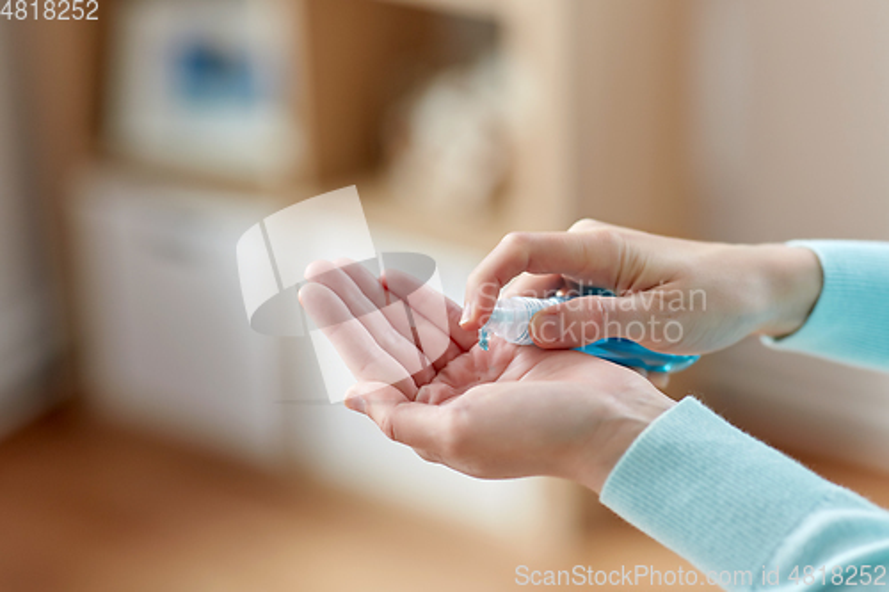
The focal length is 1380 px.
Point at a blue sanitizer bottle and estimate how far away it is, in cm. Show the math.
Pixel: (603, 349)
Opposite edges: (491, 313), (690, 365)
Size in the image = √((690 − 491)² + (365 − 313)²) = 206 px
True size ≈ 9.5 cm
Depth = focal length × true size / size in the image = 1380 × 9.5 / 206 = 63.6 cm
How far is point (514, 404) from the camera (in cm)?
57.8
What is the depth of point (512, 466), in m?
0.58
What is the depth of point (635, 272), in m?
0.65
